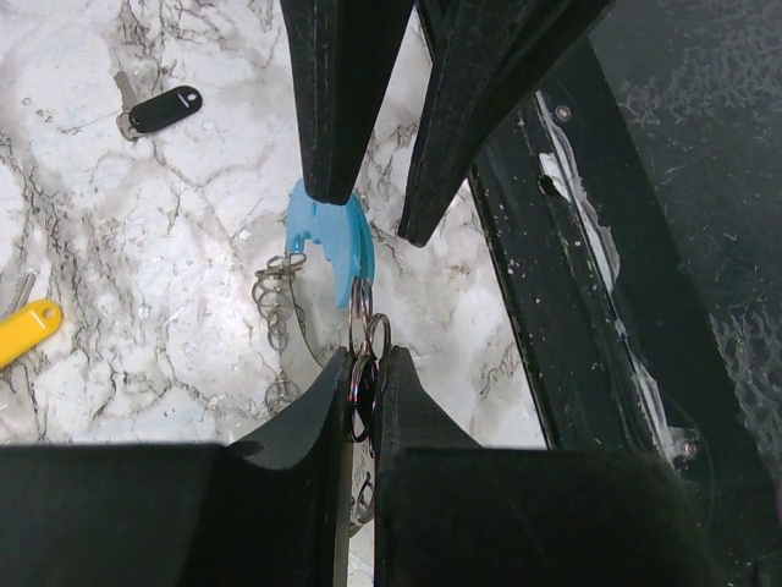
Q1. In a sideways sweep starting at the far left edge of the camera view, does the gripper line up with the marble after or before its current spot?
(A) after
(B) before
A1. B

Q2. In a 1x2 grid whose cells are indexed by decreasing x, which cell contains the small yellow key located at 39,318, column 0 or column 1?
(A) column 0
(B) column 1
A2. B

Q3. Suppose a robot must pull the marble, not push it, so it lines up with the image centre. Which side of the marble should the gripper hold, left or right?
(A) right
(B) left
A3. A

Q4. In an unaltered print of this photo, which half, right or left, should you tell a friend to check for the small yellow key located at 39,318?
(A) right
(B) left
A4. B

